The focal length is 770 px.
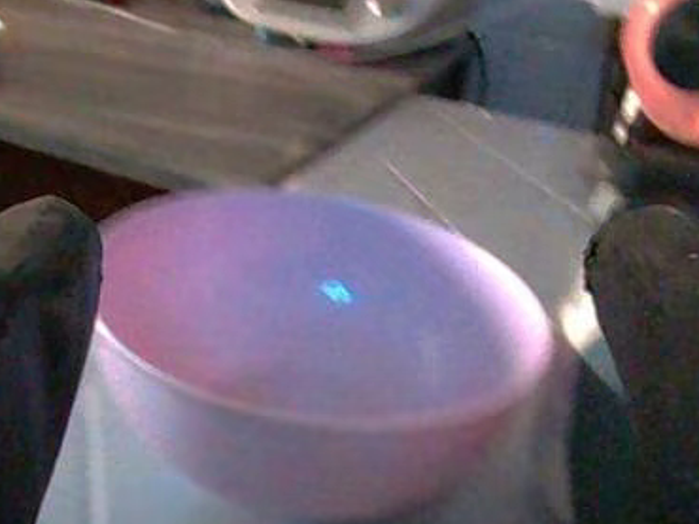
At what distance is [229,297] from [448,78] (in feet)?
2.132

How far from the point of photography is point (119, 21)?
2.787 ft

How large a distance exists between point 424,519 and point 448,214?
0.279 meters

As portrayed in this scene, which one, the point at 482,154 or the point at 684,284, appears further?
the point at 482,154

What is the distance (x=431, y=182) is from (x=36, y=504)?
486mm

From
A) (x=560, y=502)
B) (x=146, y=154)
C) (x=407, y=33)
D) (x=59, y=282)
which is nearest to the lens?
(x=59, y=282)

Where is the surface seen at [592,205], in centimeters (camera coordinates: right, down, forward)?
(17.0, -4.1, 55.1)

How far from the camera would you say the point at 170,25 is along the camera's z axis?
864 mm

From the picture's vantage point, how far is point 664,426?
8.8cm

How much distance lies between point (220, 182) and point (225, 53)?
14.69 inches

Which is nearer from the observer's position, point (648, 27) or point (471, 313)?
point (471, 313)

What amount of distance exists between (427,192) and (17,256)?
1.531 feet

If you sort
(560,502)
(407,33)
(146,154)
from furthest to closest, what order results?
(407,33)
(146,154)
(560,502)

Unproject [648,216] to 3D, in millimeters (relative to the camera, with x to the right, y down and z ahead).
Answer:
(38, -6, 99)

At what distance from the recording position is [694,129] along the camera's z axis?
631 mm

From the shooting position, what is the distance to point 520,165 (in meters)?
0.617

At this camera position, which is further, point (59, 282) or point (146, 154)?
point (146, 154)

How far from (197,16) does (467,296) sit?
2.503 feet

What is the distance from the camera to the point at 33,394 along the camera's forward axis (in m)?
0.074

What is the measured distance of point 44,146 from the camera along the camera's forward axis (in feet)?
1.679

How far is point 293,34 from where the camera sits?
2.700 ft

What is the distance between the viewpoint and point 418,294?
0.280 metres

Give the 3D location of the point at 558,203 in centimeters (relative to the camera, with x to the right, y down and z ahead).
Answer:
(14.6, -4.2, 54.9)
